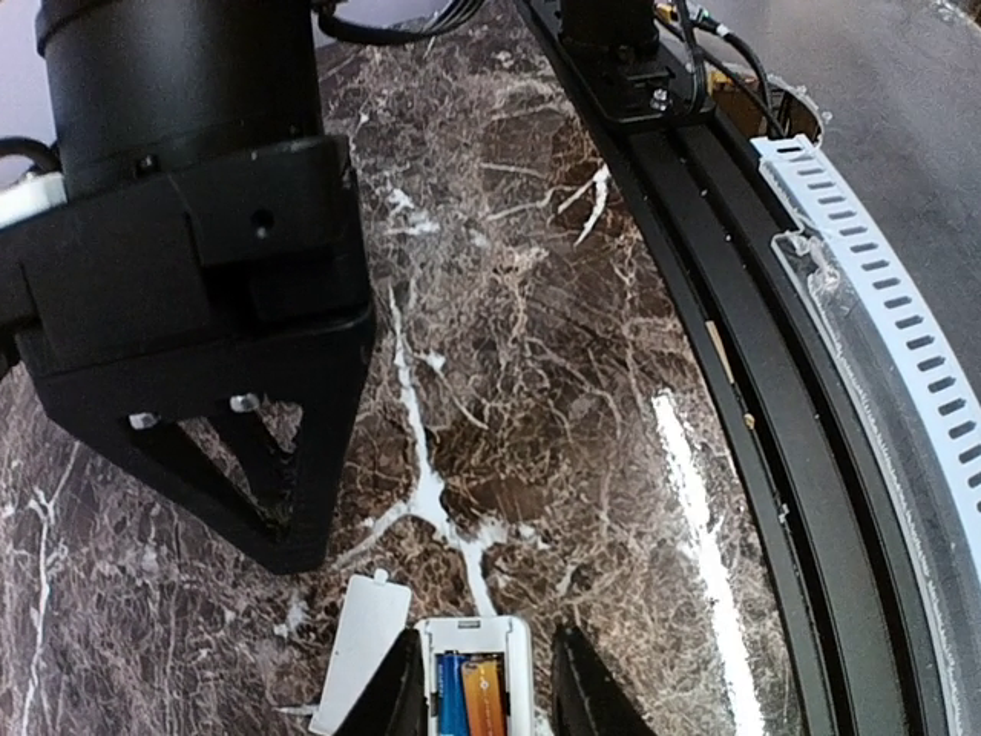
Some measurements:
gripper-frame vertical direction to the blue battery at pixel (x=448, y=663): Down.
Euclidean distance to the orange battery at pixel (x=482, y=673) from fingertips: 5.3 cm.
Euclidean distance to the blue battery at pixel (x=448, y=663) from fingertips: 6.0 cm.
